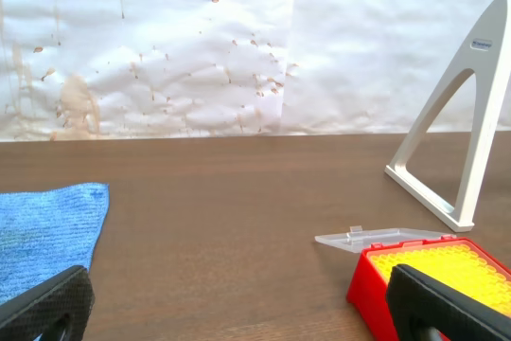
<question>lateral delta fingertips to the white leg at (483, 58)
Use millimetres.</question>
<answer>277mm to the right.</answer>
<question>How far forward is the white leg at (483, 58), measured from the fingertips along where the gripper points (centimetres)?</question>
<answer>33.3cm.</answer>
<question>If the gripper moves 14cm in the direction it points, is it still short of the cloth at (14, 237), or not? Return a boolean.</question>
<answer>True</answer>
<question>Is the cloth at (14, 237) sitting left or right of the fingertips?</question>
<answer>Left.</answer>
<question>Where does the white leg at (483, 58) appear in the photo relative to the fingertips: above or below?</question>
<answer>Above.</answer>
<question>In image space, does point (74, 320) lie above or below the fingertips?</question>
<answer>Below.</answer>
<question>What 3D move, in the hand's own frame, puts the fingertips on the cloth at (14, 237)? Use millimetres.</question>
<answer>254mm to the left, 140mm down and 182mm forward.</answer>
